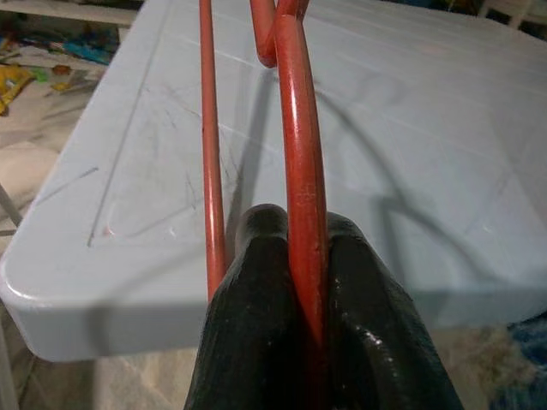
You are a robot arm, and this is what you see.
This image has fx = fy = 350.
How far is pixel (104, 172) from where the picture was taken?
That's 189 mm.

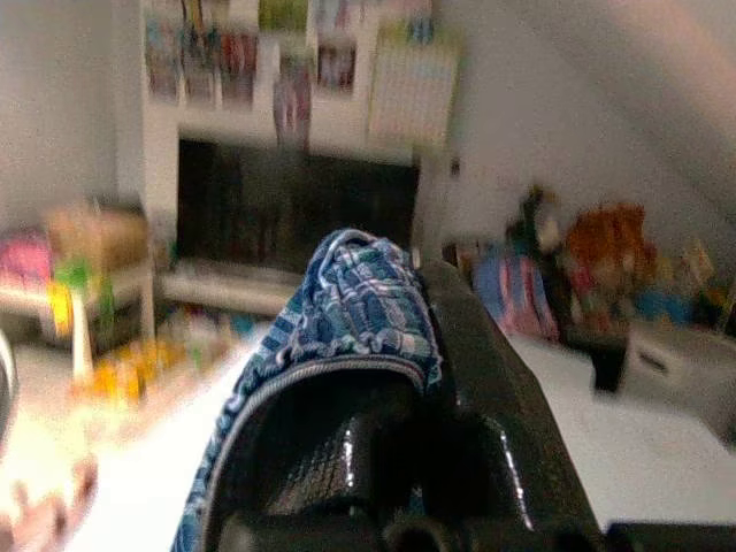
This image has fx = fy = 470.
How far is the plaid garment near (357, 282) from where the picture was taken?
That's 79 mm.

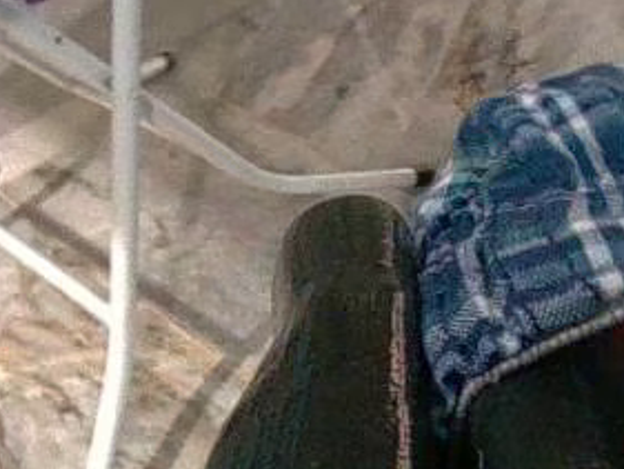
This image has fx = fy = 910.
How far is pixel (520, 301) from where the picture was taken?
That's 69 mm.

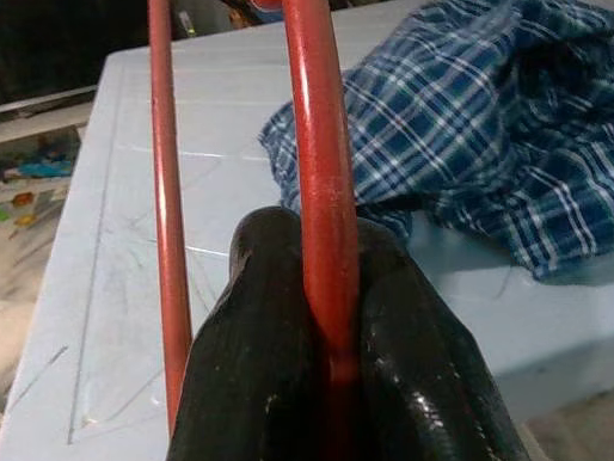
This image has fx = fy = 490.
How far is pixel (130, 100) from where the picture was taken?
That's 561 mm.

